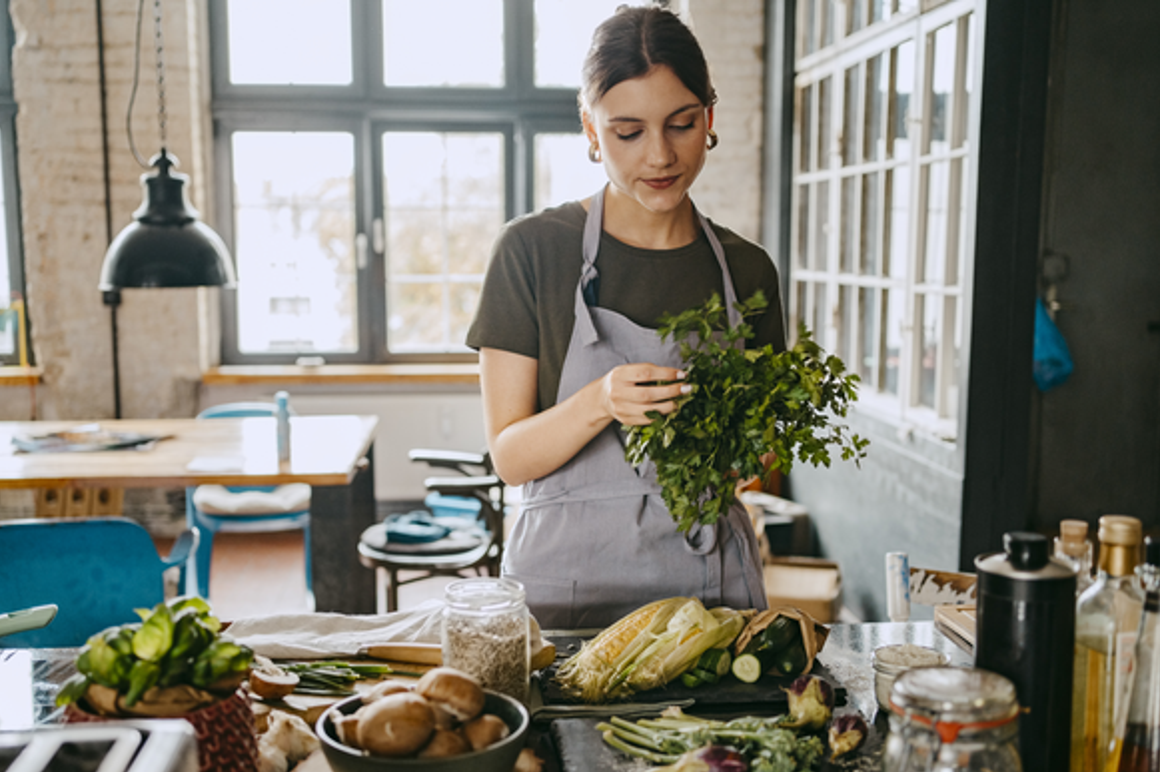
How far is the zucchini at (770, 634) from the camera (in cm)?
146.8
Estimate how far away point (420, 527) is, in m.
3.889
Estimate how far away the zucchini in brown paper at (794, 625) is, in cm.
148.7
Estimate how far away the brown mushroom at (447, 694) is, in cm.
110.1
